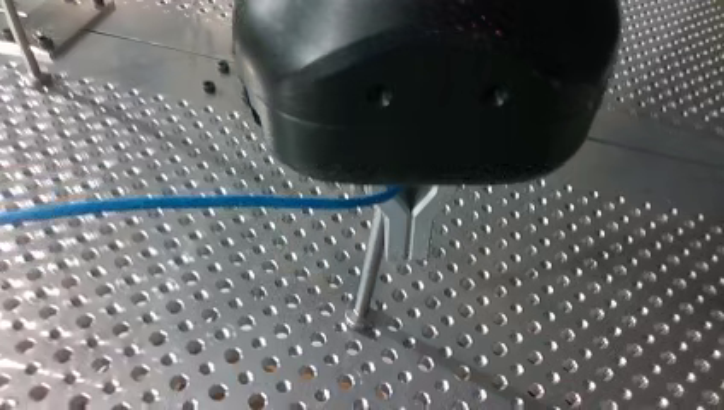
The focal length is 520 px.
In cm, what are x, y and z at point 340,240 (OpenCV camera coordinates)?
(-1.6, 1.5, 33.0)

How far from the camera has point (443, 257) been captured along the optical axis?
0.331 meters

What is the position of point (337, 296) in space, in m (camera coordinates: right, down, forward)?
(-0.017, 0.046, 0.302)

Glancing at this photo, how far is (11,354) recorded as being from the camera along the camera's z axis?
25.6 centimetres

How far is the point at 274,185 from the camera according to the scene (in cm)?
35.5

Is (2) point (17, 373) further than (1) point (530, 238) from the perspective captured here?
No

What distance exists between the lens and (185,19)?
48.3cm

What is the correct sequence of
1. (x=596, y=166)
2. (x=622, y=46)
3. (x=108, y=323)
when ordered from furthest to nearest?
(x=622, y=46), (x=596, y=166), (x=108, y=323)

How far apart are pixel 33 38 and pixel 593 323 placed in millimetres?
475

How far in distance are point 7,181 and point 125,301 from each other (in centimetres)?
12.6

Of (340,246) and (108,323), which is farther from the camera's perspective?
(340,246)

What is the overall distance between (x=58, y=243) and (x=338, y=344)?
174mm

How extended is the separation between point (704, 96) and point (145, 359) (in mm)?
536

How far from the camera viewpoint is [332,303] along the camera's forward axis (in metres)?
0.298

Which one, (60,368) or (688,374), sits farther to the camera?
(688,374)

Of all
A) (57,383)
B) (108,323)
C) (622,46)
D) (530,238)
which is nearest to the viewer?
(57,383)

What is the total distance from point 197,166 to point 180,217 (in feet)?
0.158

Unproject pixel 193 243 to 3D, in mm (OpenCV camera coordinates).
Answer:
(-104, 16, 315)

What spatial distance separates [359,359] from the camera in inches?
10.91

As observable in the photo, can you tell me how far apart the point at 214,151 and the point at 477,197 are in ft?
0.628

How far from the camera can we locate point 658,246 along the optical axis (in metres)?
0.363

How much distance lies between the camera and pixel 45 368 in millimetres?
254

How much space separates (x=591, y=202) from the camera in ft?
1.258
